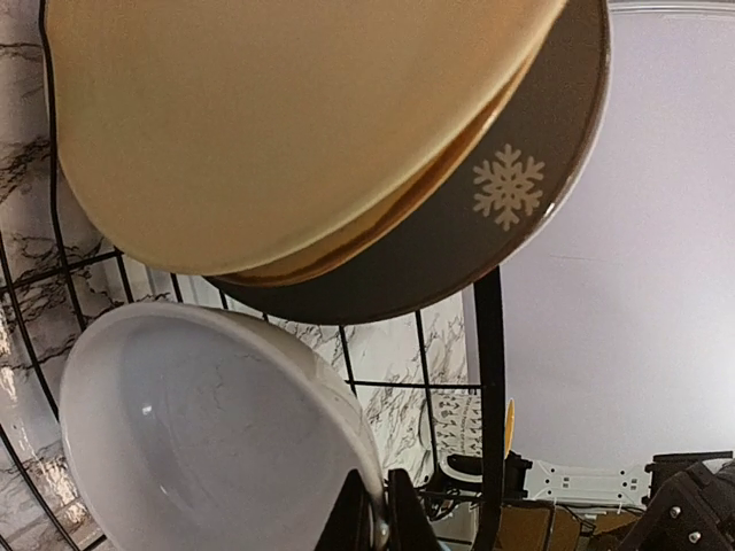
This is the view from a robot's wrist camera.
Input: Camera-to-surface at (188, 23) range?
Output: 82 mm
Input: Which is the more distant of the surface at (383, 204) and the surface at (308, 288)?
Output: the surface at (308, 288)
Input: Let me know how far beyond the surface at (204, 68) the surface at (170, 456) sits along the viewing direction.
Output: 57 mm
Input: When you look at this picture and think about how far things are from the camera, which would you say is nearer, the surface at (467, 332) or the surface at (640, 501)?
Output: the surface at (640, 501)
